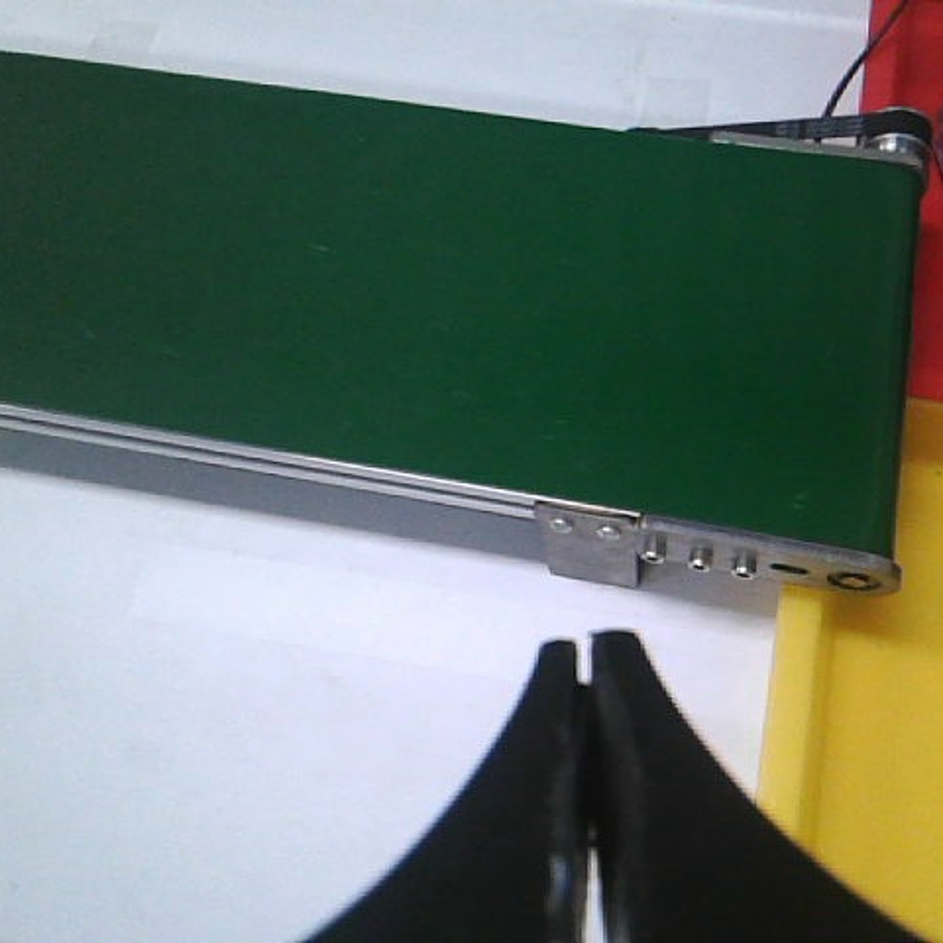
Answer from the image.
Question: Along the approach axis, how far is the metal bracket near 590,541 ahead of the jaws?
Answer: Looks like 19.2 cm.

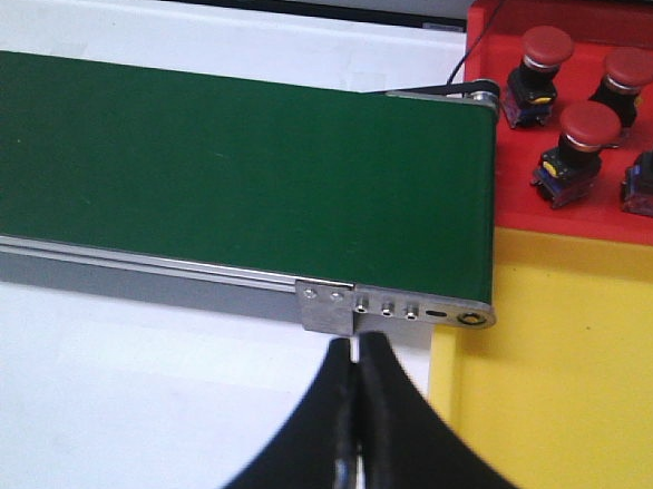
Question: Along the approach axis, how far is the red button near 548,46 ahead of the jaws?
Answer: Looks like 32.2 cm.

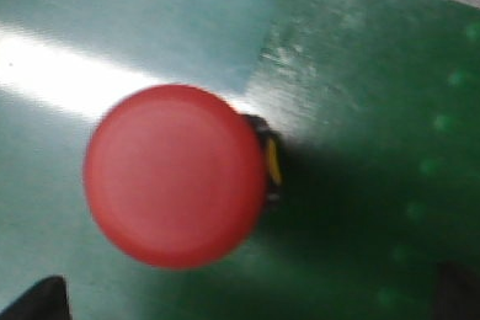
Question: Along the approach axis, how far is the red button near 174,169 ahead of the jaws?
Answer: Looks like 0.5 cm.

